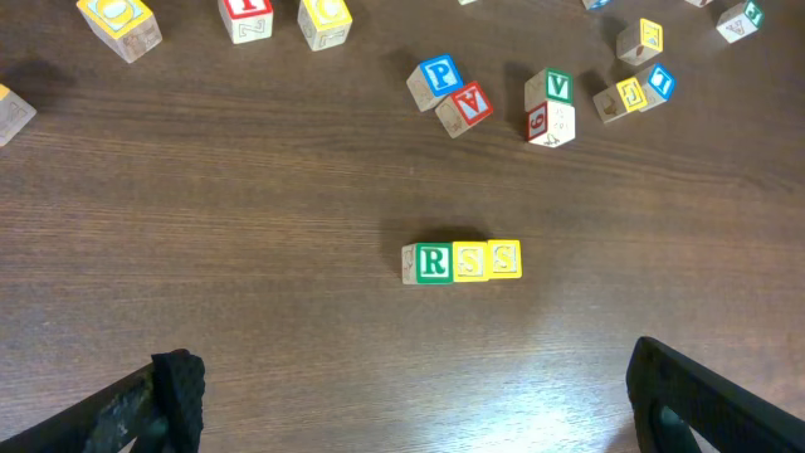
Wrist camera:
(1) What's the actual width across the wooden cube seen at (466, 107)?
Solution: about 0.041 metres
